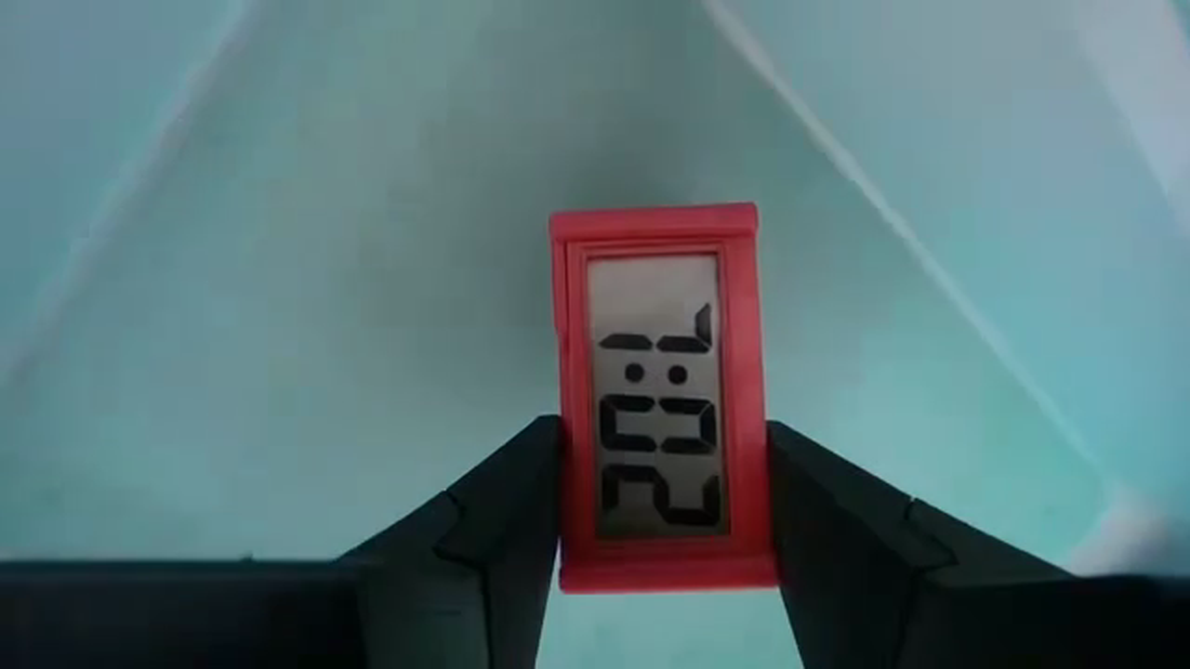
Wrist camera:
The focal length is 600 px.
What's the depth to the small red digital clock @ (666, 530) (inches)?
3.7 in

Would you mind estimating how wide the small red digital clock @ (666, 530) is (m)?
0.031 m

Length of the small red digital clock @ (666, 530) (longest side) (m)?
0.058 m

